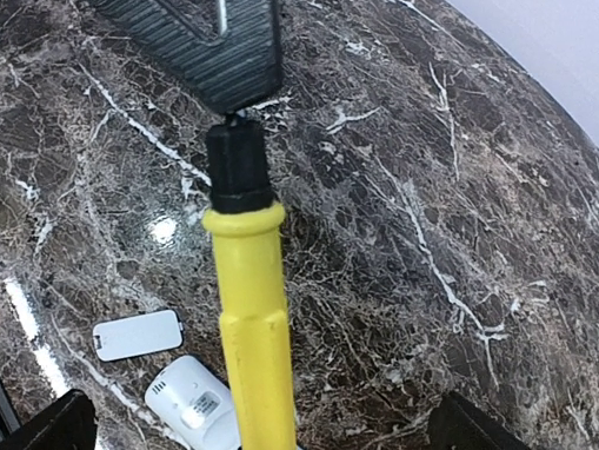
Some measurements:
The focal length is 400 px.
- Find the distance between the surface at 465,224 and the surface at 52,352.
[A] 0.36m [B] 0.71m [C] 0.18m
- [A]
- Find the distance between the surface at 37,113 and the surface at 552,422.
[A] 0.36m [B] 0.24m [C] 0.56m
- [C]
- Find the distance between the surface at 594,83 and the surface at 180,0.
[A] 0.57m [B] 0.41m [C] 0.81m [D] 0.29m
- [A]
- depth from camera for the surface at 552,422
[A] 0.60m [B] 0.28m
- [B]
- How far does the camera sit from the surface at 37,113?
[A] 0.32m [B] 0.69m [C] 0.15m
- [A]
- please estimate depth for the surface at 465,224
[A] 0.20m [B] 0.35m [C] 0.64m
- [B]
